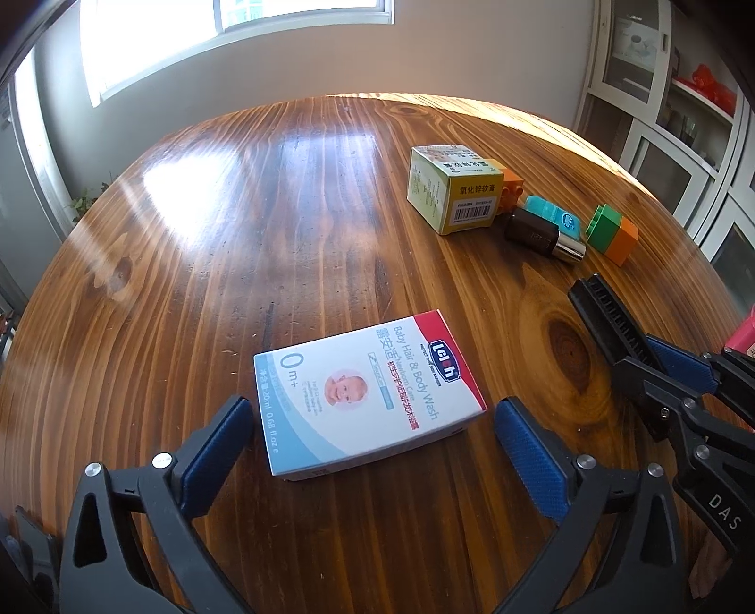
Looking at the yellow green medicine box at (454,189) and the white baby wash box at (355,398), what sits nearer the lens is the white baby wash box.
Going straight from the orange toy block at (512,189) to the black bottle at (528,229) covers 38 millimetres.
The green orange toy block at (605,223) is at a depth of 165 millimetres.
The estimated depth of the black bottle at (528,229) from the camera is 167 millimetres.
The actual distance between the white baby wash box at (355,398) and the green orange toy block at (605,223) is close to 225 millimetres.
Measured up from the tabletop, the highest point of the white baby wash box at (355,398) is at 25 millimetres.
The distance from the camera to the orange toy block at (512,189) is 182 millimetres.
